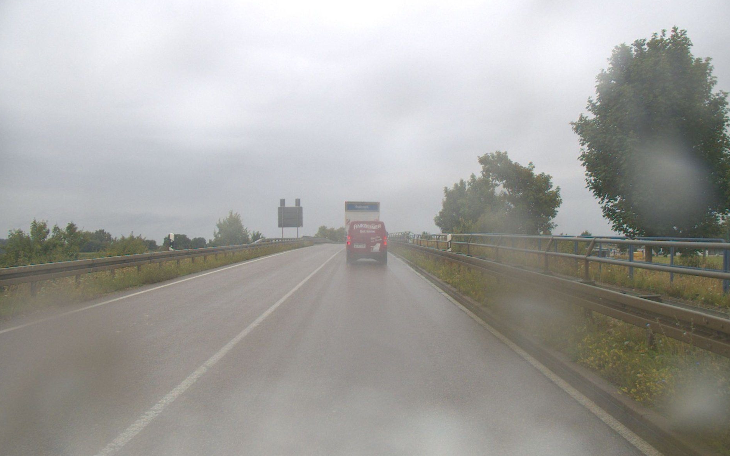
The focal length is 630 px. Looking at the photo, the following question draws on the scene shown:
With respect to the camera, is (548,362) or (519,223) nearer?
(548,362)

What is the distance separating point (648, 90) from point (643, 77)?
45 centimetres

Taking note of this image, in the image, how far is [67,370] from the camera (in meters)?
6.79

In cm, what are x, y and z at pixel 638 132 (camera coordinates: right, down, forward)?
(842, -280, 1924)

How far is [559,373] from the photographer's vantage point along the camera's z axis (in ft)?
23.3

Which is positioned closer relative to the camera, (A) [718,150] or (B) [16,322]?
(B) [16,322]

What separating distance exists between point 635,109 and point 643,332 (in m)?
13.1

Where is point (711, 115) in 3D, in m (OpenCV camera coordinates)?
(10.68, -3.30, 19.20)

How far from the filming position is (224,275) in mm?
20585

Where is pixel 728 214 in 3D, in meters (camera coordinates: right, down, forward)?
(11.93, -0.43, 20.47)

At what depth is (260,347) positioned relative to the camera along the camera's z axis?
8.09m

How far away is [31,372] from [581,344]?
6.08m

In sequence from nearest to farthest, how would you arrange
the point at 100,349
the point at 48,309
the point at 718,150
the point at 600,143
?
the point at 100,349 < the point at 48,309 < the point at 718,150 < the point at 600,143

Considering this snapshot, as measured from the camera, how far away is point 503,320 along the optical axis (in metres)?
10.2

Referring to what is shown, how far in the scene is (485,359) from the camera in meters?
7.46

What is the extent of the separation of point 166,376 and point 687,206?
1723 centimetres

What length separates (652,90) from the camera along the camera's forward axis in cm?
1918

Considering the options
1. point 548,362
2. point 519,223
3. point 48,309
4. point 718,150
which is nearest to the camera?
point 548,362

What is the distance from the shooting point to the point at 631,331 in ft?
23.8

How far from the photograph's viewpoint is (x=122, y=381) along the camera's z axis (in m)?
6.26

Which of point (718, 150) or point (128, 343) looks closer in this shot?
point (128, 343)

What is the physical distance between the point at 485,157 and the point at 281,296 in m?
26.5

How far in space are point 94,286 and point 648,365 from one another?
13.4 m
